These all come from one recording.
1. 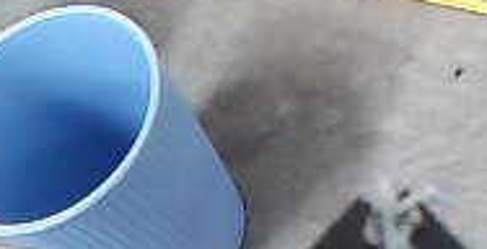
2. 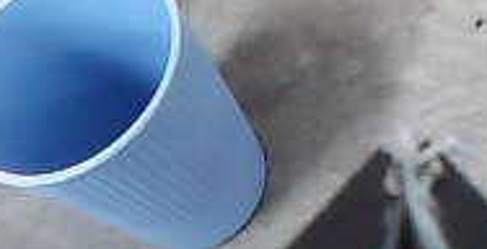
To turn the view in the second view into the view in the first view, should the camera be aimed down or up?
up

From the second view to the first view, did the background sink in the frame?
yes

